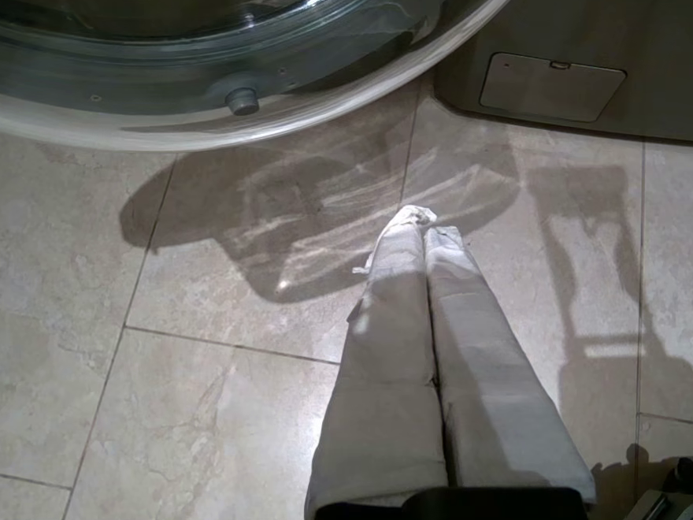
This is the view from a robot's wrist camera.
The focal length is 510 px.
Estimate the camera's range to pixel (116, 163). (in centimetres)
76.8 centimetres
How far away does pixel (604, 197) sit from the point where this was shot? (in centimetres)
70.2 centimetres
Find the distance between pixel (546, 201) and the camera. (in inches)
27.8 inches
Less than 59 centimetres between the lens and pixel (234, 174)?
No
